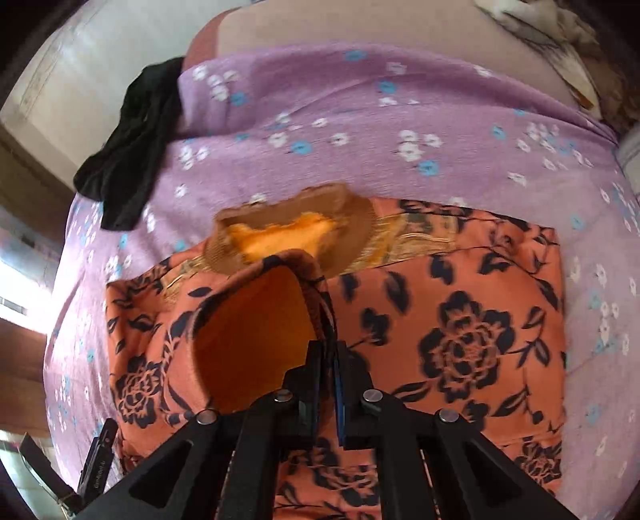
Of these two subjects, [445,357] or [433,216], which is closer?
[445,357]

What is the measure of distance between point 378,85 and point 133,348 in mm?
427

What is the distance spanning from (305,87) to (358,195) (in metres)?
0.20

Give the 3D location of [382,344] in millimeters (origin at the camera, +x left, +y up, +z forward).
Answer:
(-40, -44, 165)

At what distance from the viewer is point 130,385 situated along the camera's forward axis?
0.570 feet

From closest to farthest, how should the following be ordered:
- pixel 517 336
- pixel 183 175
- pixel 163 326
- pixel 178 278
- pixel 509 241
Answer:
pixel 517 336
pixel 509 241
pixel 163 326
pixel 178 278
pixel 183 175

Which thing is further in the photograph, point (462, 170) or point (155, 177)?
point (155, 177)

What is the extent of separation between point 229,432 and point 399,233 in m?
0.18

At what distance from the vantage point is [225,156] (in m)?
0.27

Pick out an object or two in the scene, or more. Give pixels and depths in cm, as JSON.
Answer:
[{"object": "purple flowered bedsheet", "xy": [360, 119], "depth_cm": 24.7}, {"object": "collar", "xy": [296, 228], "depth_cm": 21.3}]

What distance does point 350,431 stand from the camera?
64 millimetres

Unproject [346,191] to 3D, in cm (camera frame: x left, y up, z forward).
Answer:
(-1.9, 7.8, 20.3)

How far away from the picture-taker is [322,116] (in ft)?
0.86

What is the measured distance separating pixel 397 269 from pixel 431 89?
0.26m

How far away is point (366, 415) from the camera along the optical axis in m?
0.07

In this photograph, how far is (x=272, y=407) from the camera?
0.224ft

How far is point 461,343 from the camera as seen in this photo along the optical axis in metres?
0.15

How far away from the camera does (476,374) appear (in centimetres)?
14.2
